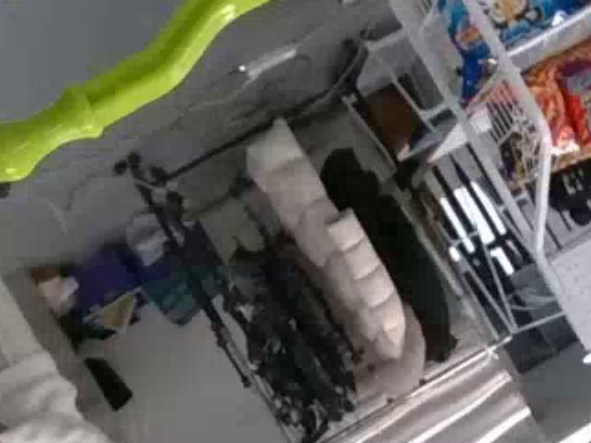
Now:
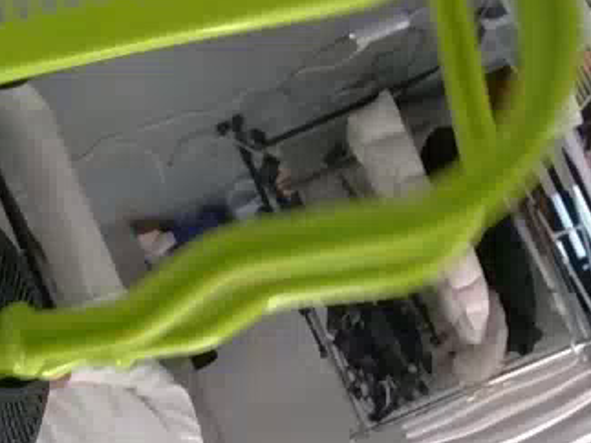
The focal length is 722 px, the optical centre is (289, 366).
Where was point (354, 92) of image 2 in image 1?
[245, 121]
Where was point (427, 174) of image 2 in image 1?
[329, 197]
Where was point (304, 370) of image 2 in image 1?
[225, 399]
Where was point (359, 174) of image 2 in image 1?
[263, 203]
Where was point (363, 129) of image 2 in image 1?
[263, 157]
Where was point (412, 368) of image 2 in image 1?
[339, 390]
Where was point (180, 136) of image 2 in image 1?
[76, 180]
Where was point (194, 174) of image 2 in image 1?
[93, 216]
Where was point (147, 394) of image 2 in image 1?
out of view
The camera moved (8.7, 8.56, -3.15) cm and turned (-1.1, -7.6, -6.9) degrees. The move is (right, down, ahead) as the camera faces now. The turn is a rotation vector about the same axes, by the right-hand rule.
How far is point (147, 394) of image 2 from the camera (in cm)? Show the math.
Same point in image 1: out of view, so can't triangulate
Estimated depth ≈ 213.9 cm
